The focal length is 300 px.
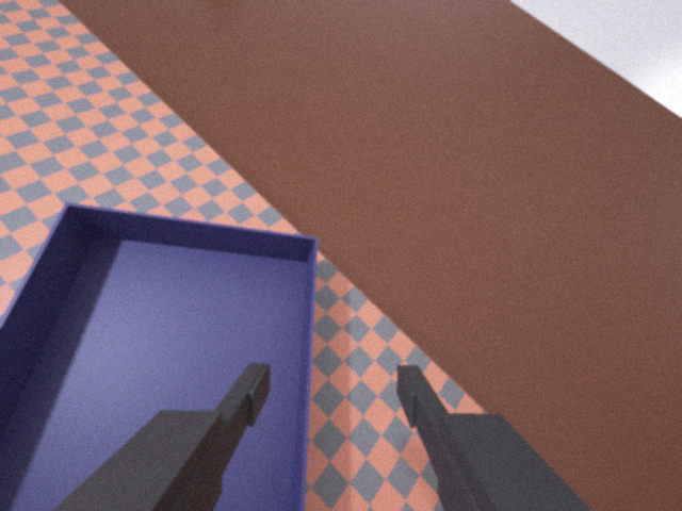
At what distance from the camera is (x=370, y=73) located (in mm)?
1918

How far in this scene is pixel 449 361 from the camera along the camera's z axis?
1.138m

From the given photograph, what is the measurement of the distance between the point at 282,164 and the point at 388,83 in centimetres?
103.8

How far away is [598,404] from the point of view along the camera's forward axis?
121.6 cm

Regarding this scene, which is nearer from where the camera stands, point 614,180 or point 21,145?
point 21,145

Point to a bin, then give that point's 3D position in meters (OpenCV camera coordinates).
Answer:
(152,347), at (-0.164, 0.080, 0.262)

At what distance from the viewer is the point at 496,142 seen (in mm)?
1920

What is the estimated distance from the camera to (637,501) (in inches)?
42.15

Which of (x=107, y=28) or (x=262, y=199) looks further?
(x=107, y=28)

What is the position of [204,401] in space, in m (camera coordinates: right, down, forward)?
(-0.115, 0.124, 0.253)

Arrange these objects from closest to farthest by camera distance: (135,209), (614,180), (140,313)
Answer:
(140,313) → (135,209) → (614,180)

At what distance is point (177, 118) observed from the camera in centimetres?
39.2

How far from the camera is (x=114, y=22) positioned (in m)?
1.536

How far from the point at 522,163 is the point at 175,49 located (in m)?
2.086

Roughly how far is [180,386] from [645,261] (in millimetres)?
2406

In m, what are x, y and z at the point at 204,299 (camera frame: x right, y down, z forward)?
(-0.133, 0.043, 0.292)

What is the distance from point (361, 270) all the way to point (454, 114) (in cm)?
138.0

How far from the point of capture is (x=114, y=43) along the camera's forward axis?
146.9 centimetres
